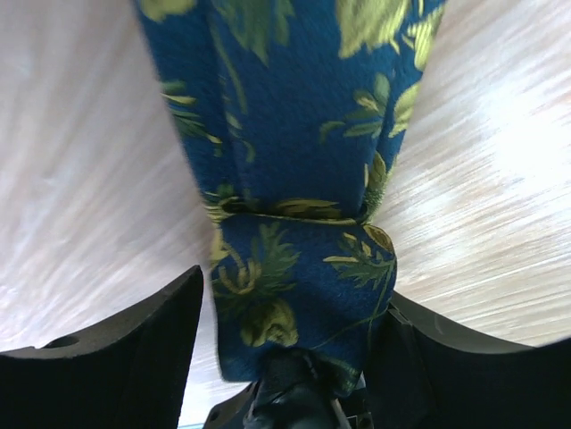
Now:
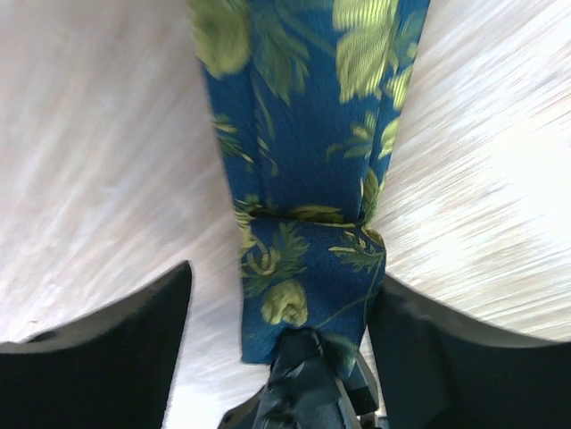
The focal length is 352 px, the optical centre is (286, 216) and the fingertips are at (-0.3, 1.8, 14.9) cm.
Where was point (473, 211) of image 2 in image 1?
[498, 201]
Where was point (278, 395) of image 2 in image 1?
[265, 423]
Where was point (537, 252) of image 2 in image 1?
[566, 245]
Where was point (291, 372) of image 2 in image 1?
[279, 397]
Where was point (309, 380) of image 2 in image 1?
[300, 407]
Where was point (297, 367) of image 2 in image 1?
[286, 393]
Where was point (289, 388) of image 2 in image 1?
[277, 417]
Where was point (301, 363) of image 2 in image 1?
[290, 388]
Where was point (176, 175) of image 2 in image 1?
[128, 163]
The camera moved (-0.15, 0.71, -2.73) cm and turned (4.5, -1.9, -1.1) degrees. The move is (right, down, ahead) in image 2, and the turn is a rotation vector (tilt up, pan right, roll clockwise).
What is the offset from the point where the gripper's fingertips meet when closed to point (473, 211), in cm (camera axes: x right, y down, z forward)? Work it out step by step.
Match in image 1: (498, 201)
Lens distortion: small
With the camera's turn undone = (498, 201) rotated by (-4.5, 1.9, 1.1) degrees = (514, 233)
Disparity in x = 514 - 473 = 41 px
Pixels from centre = 514 - 286 = 228 px
Depth = (focal length * move right - pixels from centre * move ahead) / disparity = (352 * (-0.15) - 228 * (-2.73)) / 41 = (-52.8 - (-622.44)) / 41 = 569.64 / 41 = 13.9 cm
Right of the camera = (x - centre x) * depth / focal length = (473 - 286) * 13.9 / 352 = 7.4 cm
Down from the camera = (y - centre y) * depth / focal length = (211 - 216) * 13.9 / 352 = -0.2 cm
From the fingertips = (right, down, depth) - fingertips = (7.4, -0.2, 13.9) - (-0.3, 1.8, 14.9) = (7.7, -2.0, -1.0) cm
Would closing now pinch that exact spot? no
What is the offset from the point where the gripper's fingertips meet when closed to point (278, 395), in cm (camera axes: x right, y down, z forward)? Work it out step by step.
Match in image 1: (265, 423)
Lens distortion: small
With the camera's turn undone = (265, 423) rotated by (-4.5, 1.9, 1.1) degrees = (271, 461)
Disparity in y = 461 - 395 = 66 px
Pixels from centre = 461 - 216 = 245 px
Depth = (focal length * move down - pixels from centre * move ahead) / disparity = (352 * 0.71 - 245 * (-2.73)) / 66 = (249.92 - (-668.85)) / 66 = 918.77 / 66 = 13.9 cm
Right of the camera = (x - centre x) * depth / focal length = (278 - 286) * 13.9 / 352 = -0.3 cm
Down from the camera = (y - centre y) * depth / focal length = (395 - 216) * 13.9 / 352 = 7.1 cm
From the fingertips = (right, down, depth) - fingertips = (-0.3, 7.1, 13.9) - (-0.3, 1.8, 14.9) = (0.0, 5.3, -1.0) cm
Would closing now pinch that exact spot? no
